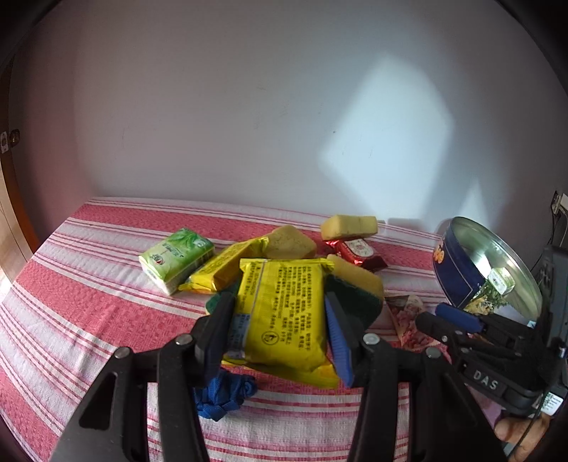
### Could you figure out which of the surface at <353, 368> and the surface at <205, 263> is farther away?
the surface at <205, 263>

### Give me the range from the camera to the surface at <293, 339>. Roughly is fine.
approximately 9 centimetres

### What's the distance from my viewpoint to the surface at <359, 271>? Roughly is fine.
approximately 16 centimetres

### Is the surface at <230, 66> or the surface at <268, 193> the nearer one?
the surface at <230, 66>

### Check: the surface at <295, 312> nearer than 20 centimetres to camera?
yes

